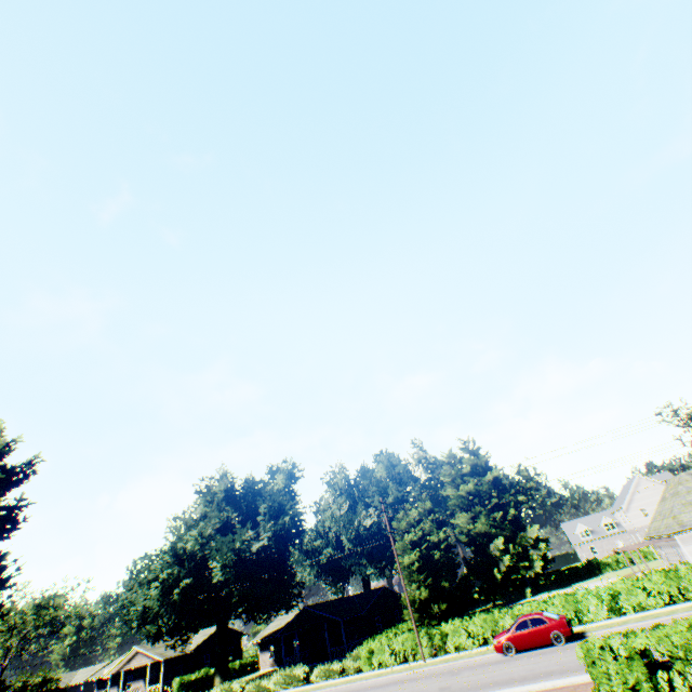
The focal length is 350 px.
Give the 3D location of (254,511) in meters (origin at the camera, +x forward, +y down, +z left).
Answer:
(46.41, 22.26, 12.25)

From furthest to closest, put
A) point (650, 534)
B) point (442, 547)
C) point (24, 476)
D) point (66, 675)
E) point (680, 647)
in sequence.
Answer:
1. point (66, 675)
2. point (442, 547)
3. point (650, 534)
4. point (24, 476)
5. point (680, 647)

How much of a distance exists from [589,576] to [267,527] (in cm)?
5173

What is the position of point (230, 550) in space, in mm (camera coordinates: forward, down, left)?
(35031, 20745, 11659)

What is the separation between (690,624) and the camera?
1133 cm

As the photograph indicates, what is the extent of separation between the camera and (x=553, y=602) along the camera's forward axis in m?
25.5

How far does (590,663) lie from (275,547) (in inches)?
1376

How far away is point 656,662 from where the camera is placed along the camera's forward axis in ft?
38.4

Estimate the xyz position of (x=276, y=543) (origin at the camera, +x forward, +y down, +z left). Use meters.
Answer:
(41.03, 23.40, 8.27)

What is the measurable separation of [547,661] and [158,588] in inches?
1502

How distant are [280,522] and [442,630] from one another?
2126cm

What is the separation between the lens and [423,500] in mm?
56406

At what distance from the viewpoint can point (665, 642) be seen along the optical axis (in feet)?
36.2

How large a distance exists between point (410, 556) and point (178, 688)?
33.6 metres

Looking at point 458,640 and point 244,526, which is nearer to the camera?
point 458,640

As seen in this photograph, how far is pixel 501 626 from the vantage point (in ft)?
84.0

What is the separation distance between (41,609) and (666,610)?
9268 cm

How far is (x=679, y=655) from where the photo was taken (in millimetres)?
11102

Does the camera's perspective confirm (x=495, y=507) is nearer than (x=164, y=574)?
No

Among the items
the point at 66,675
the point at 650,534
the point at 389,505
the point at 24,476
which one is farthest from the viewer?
the point at 66,675

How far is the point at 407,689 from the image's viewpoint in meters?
20.4

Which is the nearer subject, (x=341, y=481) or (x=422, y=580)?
(x=422, y=580)

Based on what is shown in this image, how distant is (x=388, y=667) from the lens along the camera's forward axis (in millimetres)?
27438
